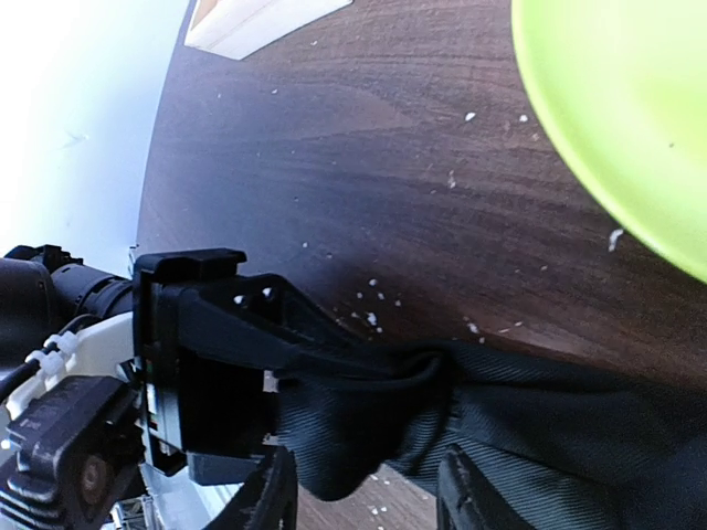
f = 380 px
Distance from the claw tips to the lime-green round plate at (614, 69) is estimated at 5in.
